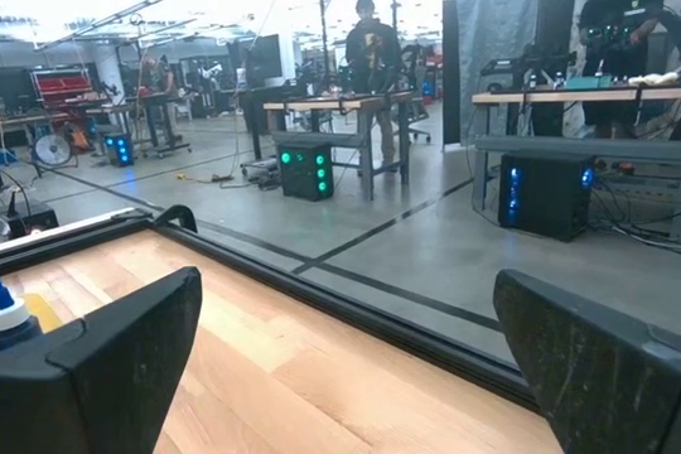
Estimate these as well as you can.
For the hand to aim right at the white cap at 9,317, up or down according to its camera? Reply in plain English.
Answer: For the jaws to point directly at the white cap at 9,317, the camera frame direction is down.
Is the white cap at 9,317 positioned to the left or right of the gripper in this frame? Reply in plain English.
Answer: To bring the tool in line with the white cap at 9,317, nudge it left.
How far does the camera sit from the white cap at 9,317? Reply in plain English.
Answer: The camera is separated from the white cap at 9,317 by 321 mm.
